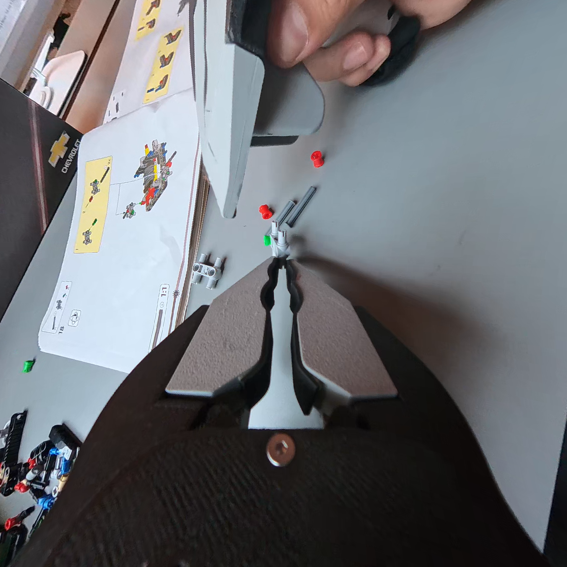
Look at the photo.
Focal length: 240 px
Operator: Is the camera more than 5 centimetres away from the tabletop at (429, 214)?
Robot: Yes
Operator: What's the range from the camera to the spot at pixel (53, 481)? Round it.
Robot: 20 centimetres
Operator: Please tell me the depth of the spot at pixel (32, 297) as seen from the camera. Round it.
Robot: 28 centimetres
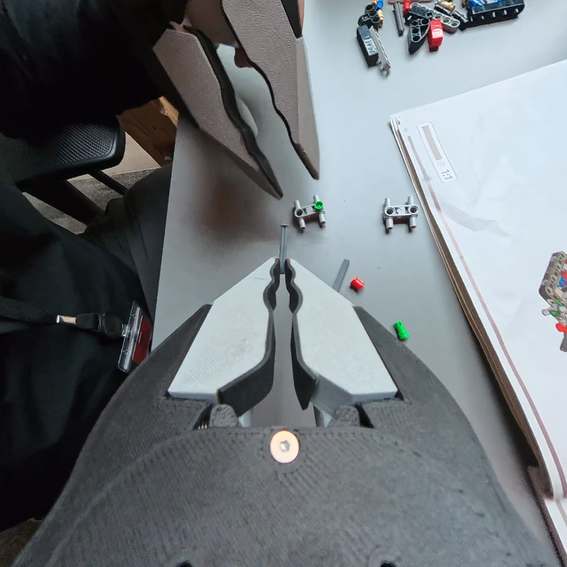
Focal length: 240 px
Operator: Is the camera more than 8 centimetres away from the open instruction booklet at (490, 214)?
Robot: Yes
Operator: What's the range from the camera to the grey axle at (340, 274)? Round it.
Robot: 18 centimetres
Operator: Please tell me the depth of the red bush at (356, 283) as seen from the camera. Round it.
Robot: 17 centimetres
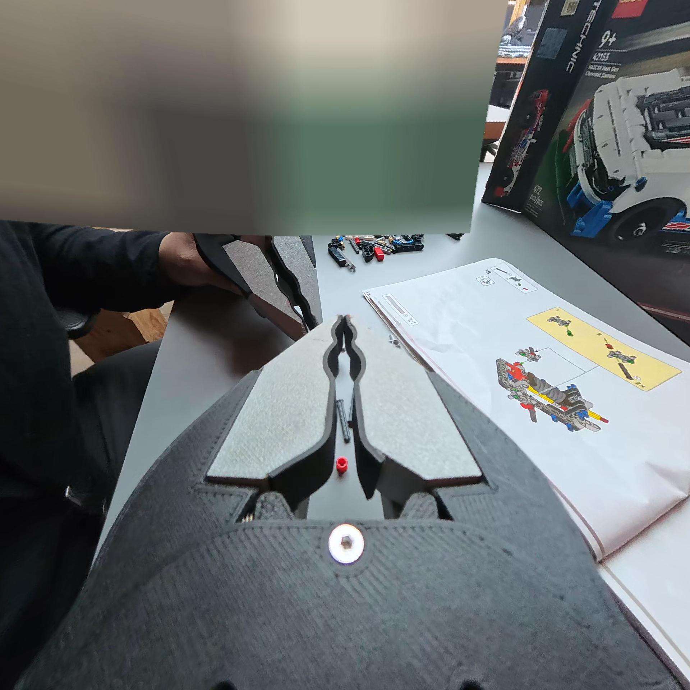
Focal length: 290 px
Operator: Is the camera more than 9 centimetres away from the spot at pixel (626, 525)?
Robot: Yes
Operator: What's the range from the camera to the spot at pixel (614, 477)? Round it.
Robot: 17 centimetres
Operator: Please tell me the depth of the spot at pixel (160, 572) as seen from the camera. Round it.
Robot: 5 centimetres
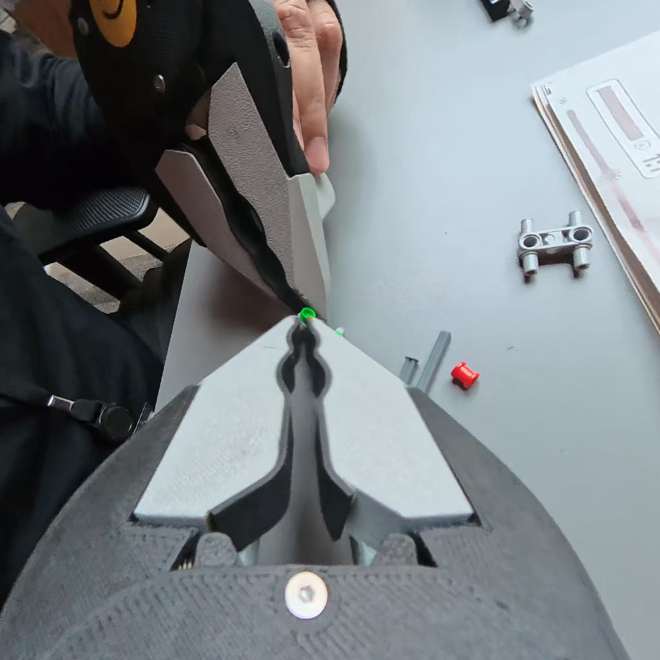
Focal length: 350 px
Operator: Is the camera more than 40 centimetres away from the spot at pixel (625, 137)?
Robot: No
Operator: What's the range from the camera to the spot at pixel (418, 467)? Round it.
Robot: 7 centimetres
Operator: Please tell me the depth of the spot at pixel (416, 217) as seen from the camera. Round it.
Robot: 18 centimetres
